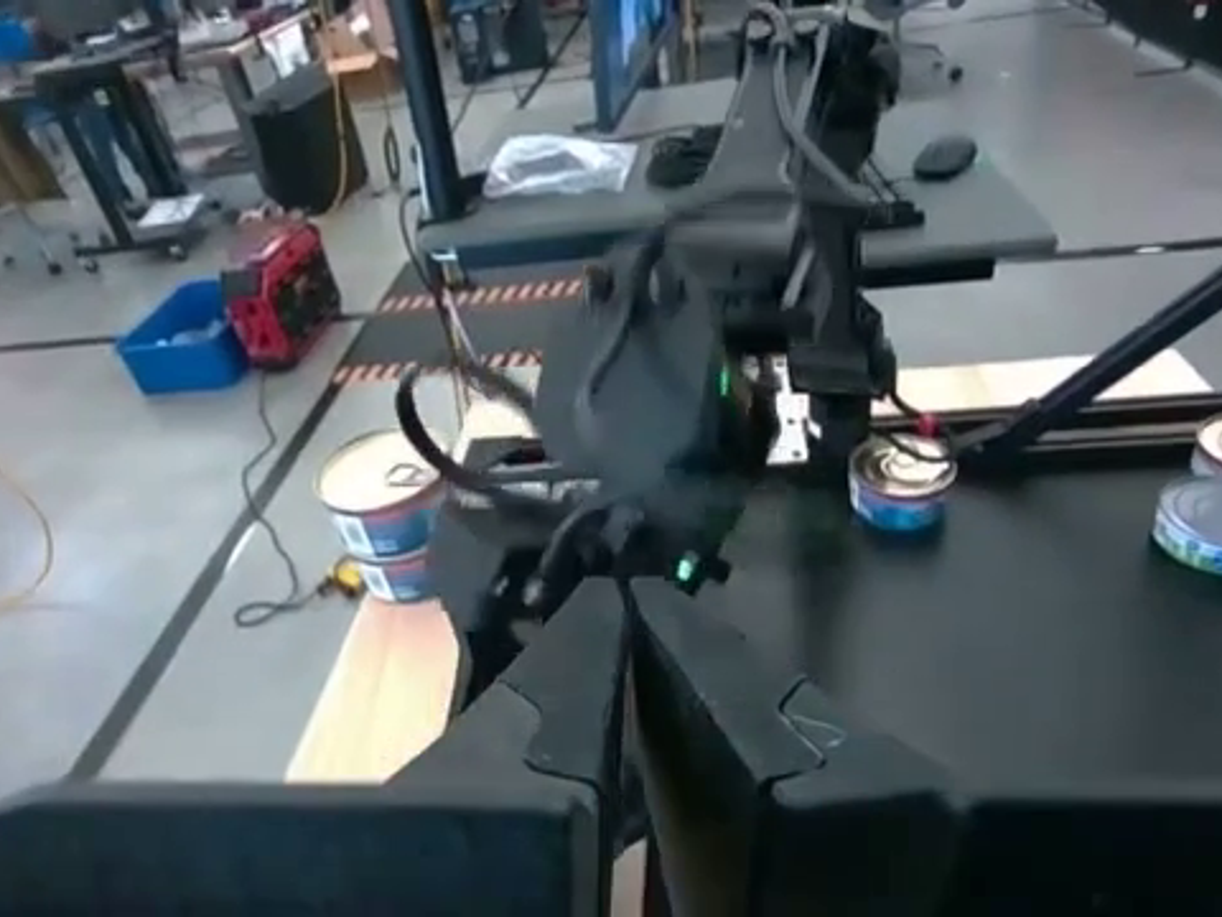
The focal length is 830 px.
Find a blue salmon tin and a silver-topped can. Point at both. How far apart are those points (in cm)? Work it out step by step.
Blue salmon tin: pixel (375, 482), depth ≈ 50.3 cm
Silver-topped can: pixel (902, 467), depth ≈ 71.6 cm
Offset in the image plane ≈ 41.3 cm
Depth offset = 71.6 − 50.3 = 21.3 cm
Total distance = √(offset in the image plane² + depth offset²) = √(41.3² + 21.3²) = 46.5 cm
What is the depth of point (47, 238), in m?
4.551
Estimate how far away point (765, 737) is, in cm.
6.4
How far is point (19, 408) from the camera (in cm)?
317.8
